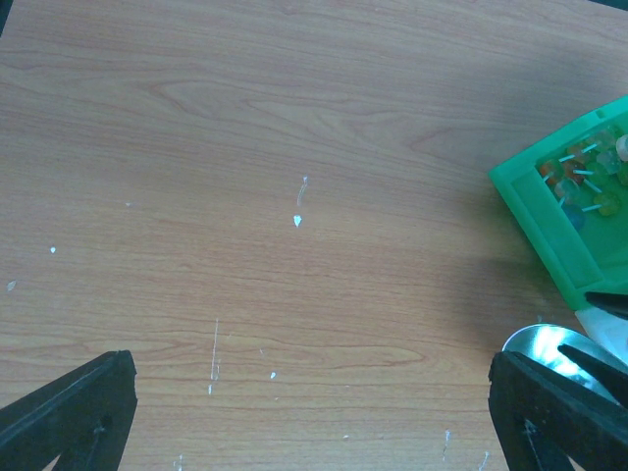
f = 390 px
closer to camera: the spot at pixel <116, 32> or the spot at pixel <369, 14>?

The spot at pixel <116, 32>

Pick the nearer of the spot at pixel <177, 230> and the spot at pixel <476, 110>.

The spot at pixel <177, 230>

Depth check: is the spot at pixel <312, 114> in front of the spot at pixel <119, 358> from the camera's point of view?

Nope

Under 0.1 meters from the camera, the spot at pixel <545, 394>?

Yep

